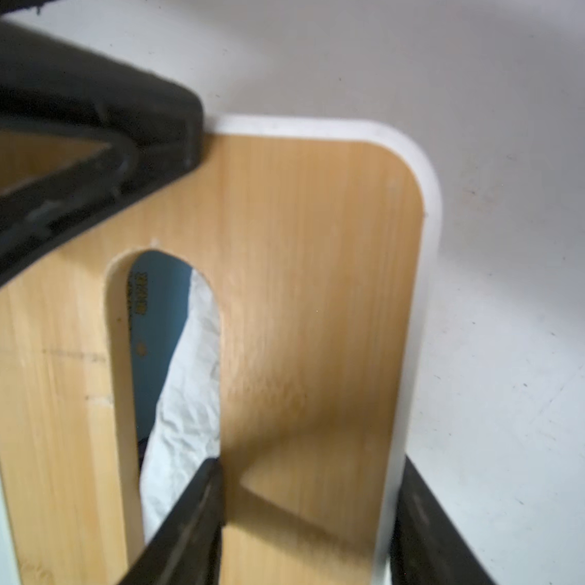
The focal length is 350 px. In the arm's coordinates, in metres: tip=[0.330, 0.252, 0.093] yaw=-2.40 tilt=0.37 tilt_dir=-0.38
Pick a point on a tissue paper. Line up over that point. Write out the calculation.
Tissue paper: at (184, 385)
Where the gripper would land: (302, 477)
Error right in the image ≈ -0.039 m
Error up in the image ≈ 0.018 m
Image right, in the arm's axes = (cos(yaw), sin(yaw)) = (cos(-2.40), sin(-2.40)) = (-0.737, -0.675)
Image up, in the arm's axes = (-sin(yaw), cos(yaw)) = (0.675, -0.737)
Move = error right * image right + error up * image up = -0.039 * (-0.737, -0.675) + 0.018 * (0.675, -0.737) = (0.041, 0.013) m
Target = tip + move = (0.330, 0.252) + (0.041, 0.013) = (0.371, 0.265) m
Length of the move = sqrt(0.041^2 + 0.013^2) = 0.043 m
Lined up before the move (within 0.02 m)? 0.043 >= 0.02, so no
